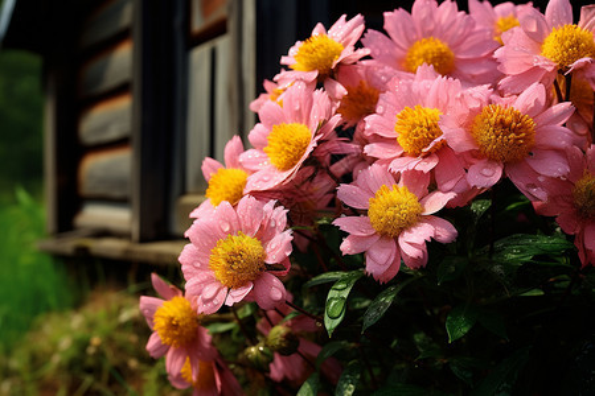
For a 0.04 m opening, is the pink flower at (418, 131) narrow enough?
No
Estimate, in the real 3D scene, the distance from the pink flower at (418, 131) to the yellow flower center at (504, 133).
0.052 m
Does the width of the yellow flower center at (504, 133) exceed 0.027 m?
Yes
